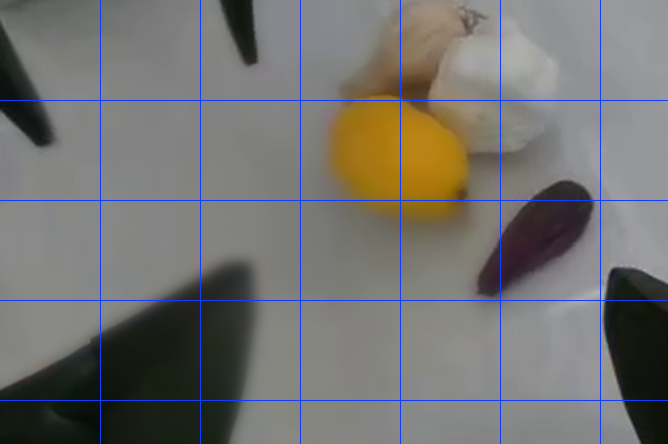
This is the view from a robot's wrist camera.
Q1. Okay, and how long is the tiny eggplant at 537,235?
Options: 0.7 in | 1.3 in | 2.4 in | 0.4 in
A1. 2.4 in

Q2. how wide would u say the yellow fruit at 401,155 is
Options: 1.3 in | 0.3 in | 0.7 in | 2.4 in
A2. 2.4 in

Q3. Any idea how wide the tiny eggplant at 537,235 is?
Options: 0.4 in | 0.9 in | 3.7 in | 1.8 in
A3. 0.9 in

